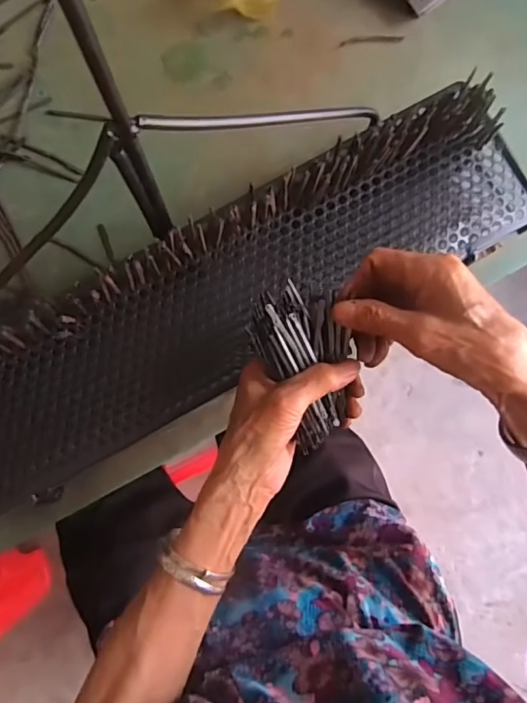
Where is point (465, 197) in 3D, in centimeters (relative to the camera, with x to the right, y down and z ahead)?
(17.8, -13.7, 44.4)

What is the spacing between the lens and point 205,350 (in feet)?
1.367

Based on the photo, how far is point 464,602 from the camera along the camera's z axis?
44.11 inches

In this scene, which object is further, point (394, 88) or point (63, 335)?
point (394, 88)

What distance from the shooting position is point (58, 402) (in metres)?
0.404

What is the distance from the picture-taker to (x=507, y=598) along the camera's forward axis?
107.9cm

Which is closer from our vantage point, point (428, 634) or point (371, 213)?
point (428, 634)

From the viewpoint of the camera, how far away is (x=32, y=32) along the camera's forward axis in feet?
1.690

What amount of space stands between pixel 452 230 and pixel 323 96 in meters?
0.214

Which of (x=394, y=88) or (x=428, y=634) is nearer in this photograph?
(x=428, y=634)

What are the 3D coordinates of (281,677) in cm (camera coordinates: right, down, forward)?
(1.2, 22.6, 33.6)

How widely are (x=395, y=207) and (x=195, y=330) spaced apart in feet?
0.683

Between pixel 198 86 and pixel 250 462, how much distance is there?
0.414 meters

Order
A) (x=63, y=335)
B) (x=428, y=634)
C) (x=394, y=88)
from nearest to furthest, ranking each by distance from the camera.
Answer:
(x=428, y=634) < (x=63, y=335) < (x=394, y=88)

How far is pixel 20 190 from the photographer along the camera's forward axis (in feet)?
1.638

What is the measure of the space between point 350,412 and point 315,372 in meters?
0.052

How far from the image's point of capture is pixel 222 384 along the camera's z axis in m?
0.417

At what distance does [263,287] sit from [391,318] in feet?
0.440

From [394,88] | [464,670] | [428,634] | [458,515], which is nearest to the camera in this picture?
[464,670]

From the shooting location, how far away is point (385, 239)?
0.438 meters

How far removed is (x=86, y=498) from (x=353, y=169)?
40.2 centimetres

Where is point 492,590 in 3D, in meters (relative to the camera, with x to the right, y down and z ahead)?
(0.497, 0.523, 1.093)

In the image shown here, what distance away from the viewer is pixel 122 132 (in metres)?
0.272
